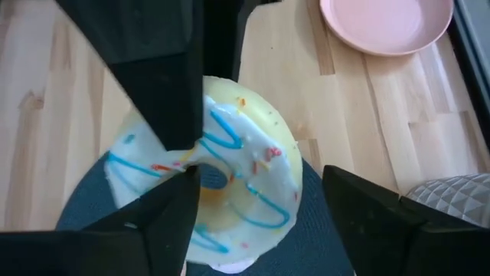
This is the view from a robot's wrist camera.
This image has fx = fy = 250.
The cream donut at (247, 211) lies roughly 1.8 cm from the fingertips.
